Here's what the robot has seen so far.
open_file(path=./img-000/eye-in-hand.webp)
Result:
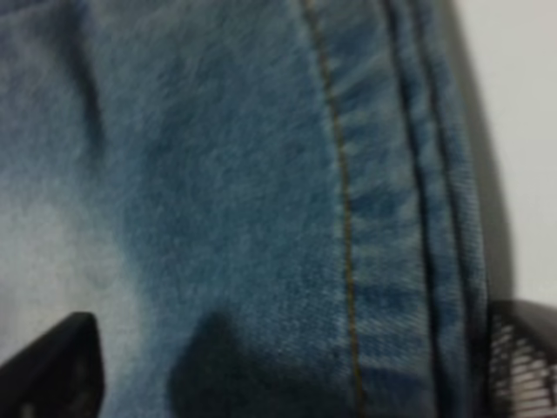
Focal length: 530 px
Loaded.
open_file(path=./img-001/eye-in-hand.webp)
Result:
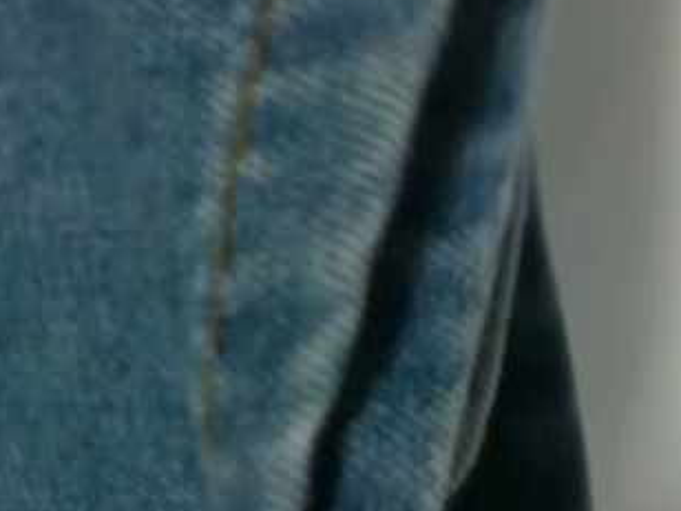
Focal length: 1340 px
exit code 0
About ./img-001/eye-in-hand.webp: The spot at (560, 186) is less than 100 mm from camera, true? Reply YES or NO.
NO

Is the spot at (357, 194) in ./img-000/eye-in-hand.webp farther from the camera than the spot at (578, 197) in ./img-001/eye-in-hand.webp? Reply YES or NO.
NO

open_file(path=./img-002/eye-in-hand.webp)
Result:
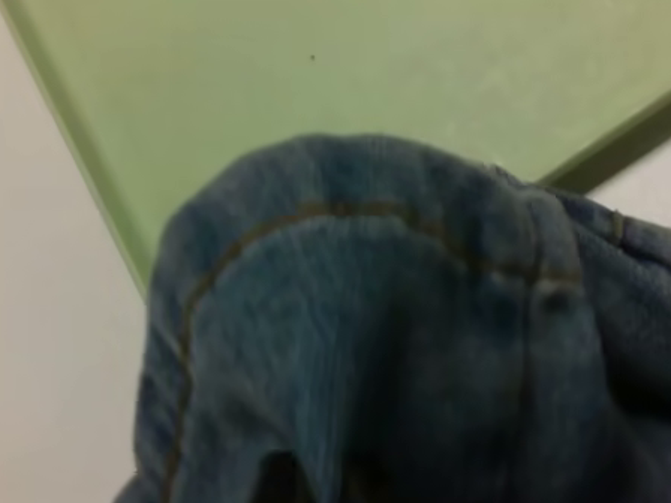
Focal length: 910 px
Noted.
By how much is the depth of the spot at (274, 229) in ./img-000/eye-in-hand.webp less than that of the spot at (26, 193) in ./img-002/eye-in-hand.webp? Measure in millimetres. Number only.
171

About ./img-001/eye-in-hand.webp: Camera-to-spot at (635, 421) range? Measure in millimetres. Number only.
195

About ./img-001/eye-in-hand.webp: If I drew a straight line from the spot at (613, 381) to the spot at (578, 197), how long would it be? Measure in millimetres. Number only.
27

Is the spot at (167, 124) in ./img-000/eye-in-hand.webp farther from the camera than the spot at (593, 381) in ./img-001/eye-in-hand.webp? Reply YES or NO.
NO

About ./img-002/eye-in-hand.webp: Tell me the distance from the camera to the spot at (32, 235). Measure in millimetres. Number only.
292

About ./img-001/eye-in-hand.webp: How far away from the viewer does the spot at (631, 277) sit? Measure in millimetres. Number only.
190

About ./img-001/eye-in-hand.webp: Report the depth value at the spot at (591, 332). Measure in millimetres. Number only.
191

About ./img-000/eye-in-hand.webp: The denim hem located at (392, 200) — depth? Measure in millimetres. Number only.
113

